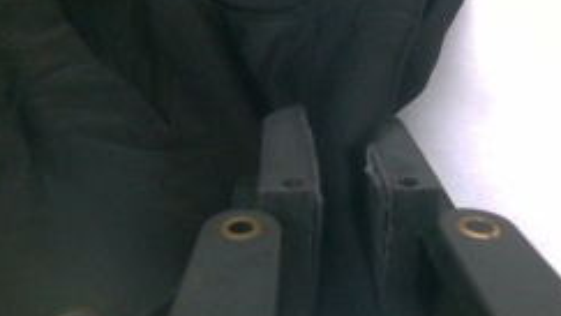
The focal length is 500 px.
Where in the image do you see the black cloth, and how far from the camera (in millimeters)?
(26, 74), 169 millimeters

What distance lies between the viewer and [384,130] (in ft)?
0.315

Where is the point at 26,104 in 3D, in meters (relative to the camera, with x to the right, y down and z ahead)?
(-0.083, -0.018, 0.164)

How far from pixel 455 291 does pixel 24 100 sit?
0.152 meters

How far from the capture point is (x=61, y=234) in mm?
139

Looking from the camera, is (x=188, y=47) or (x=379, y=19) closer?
(x=379, y=19)

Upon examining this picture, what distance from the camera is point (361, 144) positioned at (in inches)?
3.80

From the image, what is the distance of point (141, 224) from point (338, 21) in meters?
0.075

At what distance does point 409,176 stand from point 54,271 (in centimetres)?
10.1

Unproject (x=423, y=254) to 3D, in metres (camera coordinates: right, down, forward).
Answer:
(0.021, 0.014, 0.076)

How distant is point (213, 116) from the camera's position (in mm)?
148

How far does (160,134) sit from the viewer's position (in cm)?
15.2

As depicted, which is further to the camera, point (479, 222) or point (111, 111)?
point (111, 111)

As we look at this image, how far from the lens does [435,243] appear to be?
0.230ft

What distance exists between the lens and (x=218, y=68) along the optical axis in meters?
0.153

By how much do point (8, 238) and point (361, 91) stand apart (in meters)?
0.105

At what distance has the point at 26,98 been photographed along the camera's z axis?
0.542 feet

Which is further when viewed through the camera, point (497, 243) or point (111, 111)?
point (111, 111)
